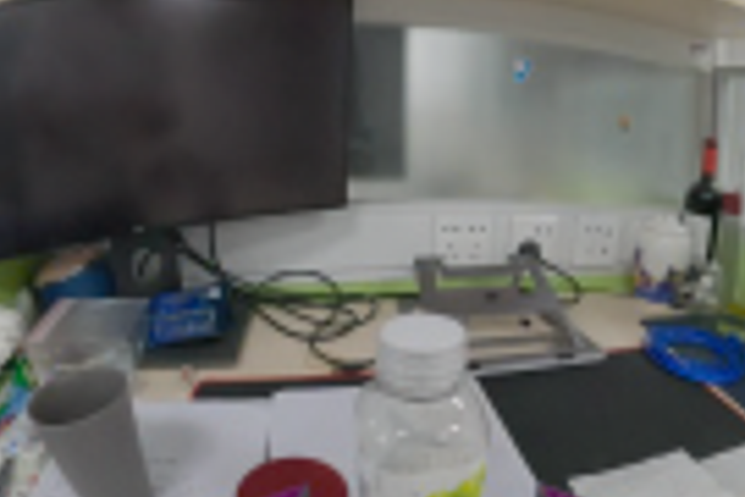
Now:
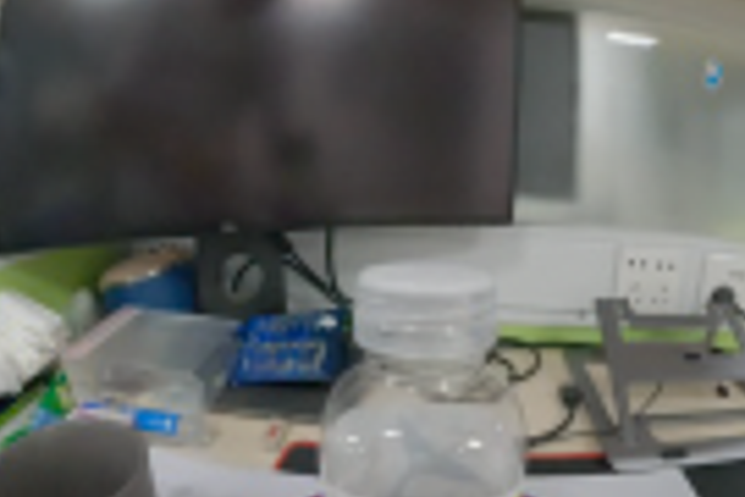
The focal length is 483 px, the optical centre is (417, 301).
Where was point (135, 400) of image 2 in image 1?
[82, 367]
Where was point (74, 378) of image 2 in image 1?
[35, 358]
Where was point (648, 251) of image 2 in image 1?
[460, 218]
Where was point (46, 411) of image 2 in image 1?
[18, 388]
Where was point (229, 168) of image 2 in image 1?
[136, 184]
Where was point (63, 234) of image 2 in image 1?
[13, 247]
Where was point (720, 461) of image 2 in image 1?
[508, 371]
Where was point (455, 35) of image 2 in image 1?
[299, 67]
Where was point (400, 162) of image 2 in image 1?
[260, 169]
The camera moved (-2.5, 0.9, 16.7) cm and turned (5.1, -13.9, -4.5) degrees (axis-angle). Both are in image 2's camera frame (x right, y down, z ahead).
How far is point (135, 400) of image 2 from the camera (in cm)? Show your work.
Match in image 1: (82, 367)
Lens distortion: too large to triangulate
Estimated depth ≈ 36.8 cm
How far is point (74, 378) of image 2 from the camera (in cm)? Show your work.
Match in image 1: (35, 358)
Lens distortion: too large to triangulate
Estimated depth ≈ 35.9 cm
